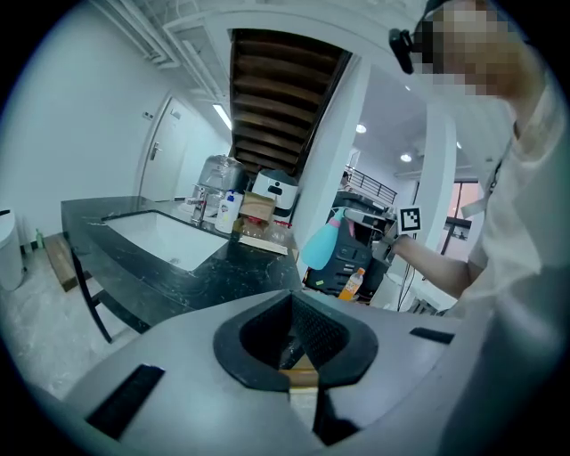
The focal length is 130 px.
Which is farther away in this picture, the surface at (283, 164) or the surface at (205, 240)? Answer: The surface at (283, 164).
Distance of the surface at (272, 207) from the lens? Answer: 4.3 ft.
Measure the surface at (390, 129) to the surface at (381, 163), straight line. Answer: 9.7 ft.
Given the surface at (381, 163) and the surface at (325, 287), return the one farther from the camera. Answer: The surface at (381, 163).
